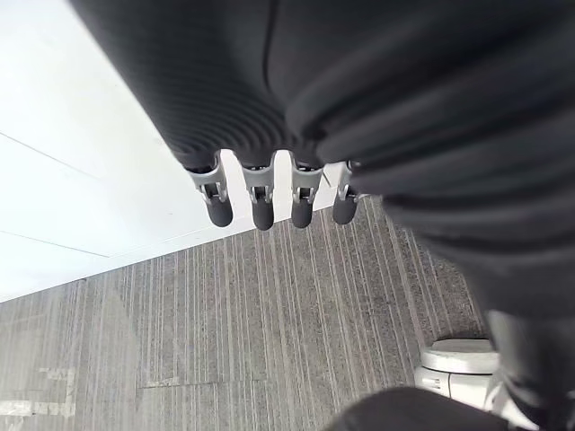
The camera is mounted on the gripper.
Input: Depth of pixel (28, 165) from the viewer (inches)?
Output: 17.0 in, roughly.
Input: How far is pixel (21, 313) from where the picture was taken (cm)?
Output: 100.9 cm from the camera.
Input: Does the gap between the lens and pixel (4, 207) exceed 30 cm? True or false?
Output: true
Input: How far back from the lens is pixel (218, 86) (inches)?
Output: It's about 2.5 in away.
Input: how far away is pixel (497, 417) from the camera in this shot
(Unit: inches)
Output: 3.7 in.
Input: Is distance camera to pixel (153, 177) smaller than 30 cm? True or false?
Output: false
